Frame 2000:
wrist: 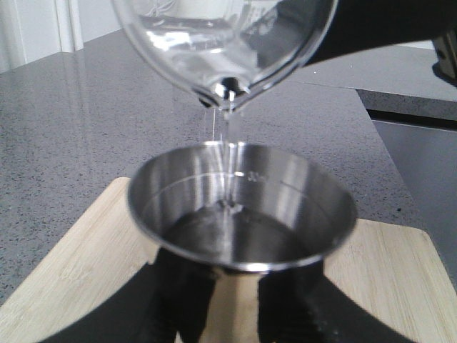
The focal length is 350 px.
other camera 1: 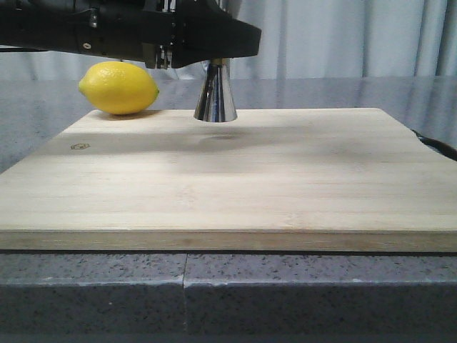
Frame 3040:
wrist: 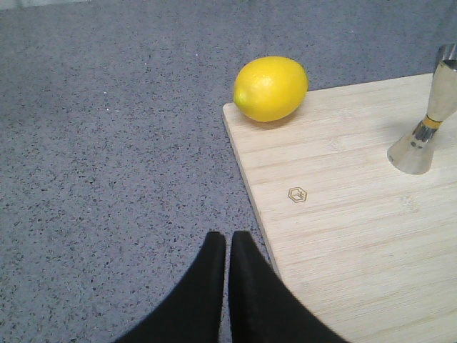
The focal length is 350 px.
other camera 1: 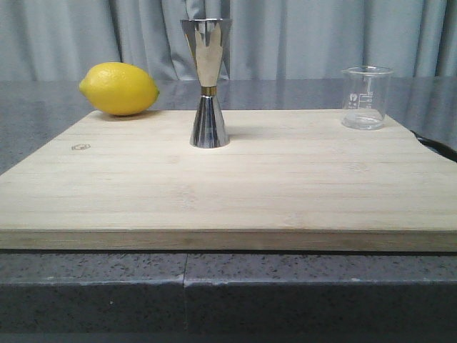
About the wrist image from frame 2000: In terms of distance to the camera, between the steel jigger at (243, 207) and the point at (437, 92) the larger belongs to the point at (437, 92).
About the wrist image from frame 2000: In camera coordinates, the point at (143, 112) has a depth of 515 mm.
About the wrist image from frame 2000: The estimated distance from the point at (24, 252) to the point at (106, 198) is 69 mm.
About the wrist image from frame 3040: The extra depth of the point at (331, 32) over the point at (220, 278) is 455 mm.
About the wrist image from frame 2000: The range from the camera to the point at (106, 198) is 301 mm.
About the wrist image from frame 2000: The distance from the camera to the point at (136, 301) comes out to 78 mm.
